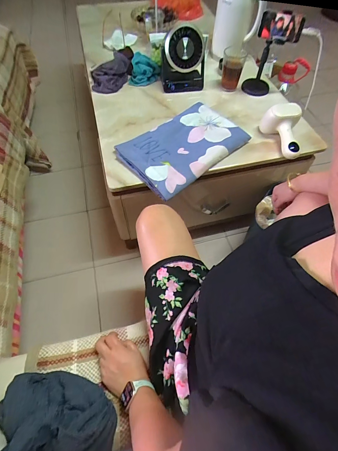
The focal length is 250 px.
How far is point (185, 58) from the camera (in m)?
0.912
